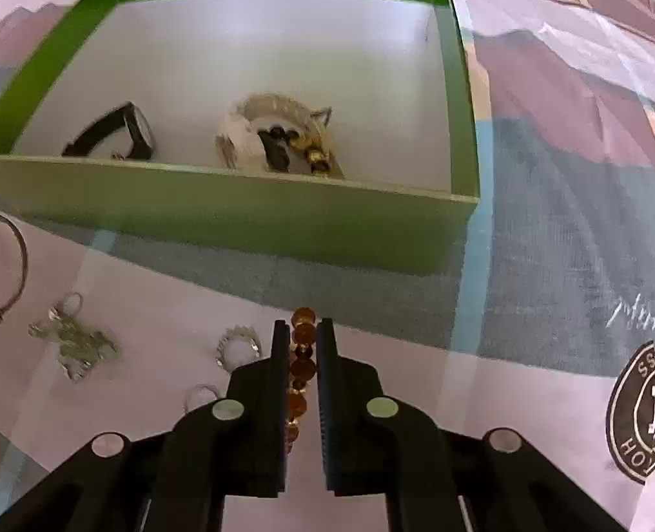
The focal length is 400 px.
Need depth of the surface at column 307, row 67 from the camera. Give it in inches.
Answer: Approx. 10.4 inches
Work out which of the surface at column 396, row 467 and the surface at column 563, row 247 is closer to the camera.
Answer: The surface at column 396, row 467
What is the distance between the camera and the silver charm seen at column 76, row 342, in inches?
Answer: Approx. 7.2 inches
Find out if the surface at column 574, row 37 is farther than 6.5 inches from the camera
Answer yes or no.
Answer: Yes
